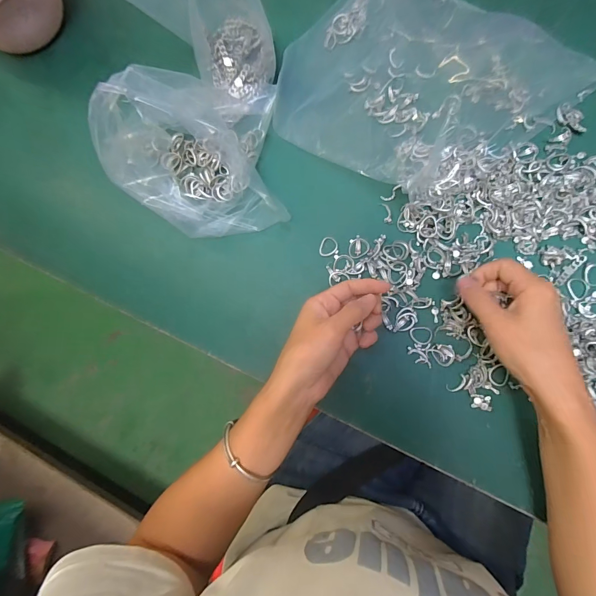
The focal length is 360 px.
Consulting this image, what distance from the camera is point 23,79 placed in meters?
0.450

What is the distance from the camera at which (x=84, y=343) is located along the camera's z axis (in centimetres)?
117.5

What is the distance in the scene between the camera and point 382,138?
0.378m

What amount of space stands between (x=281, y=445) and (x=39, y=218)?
382 millimetres

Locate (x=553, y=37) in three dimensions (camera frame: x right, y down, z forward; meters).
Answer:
(0.274, -0.279, 0.367)

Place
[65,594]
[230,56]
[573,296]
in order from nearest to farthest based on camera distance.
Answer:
[65,594], [573,296], [230,56]

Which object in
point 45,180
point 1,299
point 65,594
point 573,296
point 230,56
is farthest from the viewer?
point 1,299

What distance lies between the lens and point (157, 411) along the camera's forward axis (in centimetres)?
120.4

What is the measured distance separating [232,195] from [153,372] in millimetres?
963

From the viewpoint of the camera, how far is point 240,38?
1.222 ft

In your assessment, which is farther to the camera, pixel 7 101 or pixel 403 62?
pixel 7 101

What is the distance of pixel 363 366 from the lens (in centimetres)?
35.4

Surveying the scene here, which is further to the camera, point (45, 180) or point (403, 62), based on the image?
point (45, 180)

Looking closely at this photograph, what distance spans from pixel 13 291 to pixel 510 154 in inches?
54.89

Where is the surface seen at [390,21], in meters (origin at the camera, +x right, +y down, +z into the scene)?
(0.104, -0.309, 0.389)

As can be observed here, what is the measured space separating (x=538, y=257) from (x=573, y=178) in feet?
0.290

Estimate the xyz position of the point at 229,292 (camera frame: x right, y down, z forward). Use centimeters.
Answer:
(-7.4, -0.6, 38.9)

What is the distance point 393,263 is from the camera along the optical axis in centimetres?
35.9

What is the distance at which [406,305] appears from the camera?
1.159 feet

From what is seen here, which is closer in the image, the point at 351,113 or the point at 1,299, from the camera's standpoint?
the point at 351,113

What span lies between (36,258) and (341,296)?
14.02 inches

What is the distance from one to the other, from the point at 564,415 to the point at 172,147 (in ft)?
1.461

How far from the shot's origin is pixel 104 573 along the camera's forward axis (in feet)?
0.792
